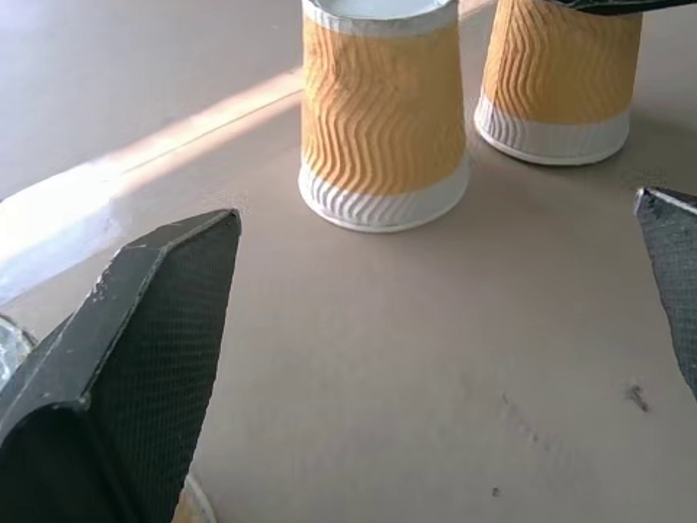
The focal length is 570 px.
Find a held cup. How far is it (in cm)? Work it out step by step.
Pixel: (556, 60)
Edge pixels: (490, 40), (635, 68)
Span in the image = √((635 - 490)² + (68 - 40)²) = 148 px
True span ≈ 6.6 cm
Distance = focal length · true span / span in the image = 570 · 6.6 / 148 = 25.4 cm
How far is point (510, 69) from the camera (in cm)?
25.8
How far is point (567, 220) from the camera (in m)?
0.24
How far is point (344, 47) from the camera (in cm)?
19.9
